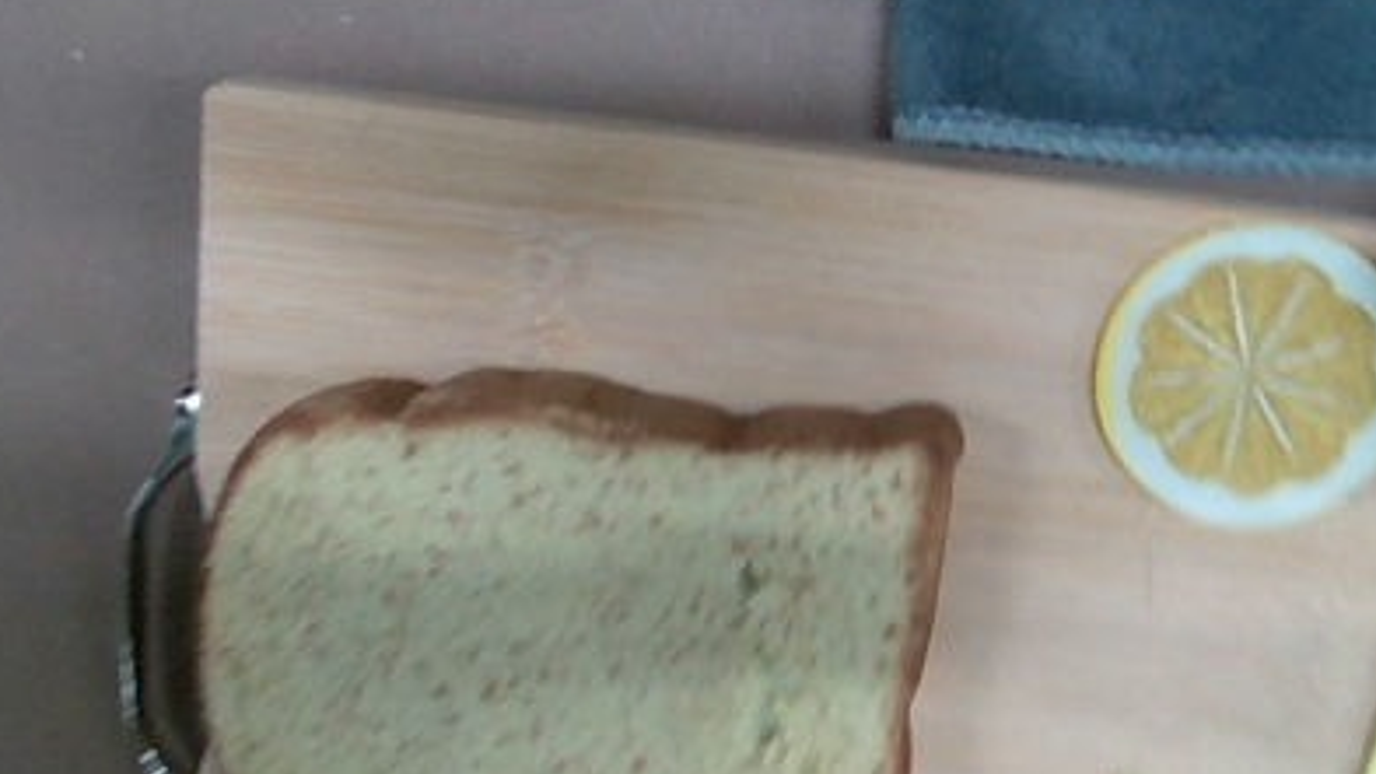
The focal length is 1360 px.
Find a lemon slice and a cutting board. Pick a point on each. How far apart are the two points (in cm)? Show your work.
Lemon slice: at (1258, 351), depth: about 25.2 cm
Cutting board: at (1160, 677), depth: about 27.4 cm
Difference in the image plane: about 6.7 cm
Depth difference = 27.4 - 25.2 = 2.2 cm
Straight-line distance = sqrt(difference in the image plane^2 + depth difference^2) = sqrt(6.7^2 + 2.2^2) = 7.1 cm
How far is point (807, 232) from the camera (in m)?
0.257
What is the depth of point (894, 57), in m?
0.250
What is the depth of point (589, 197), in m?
0.259
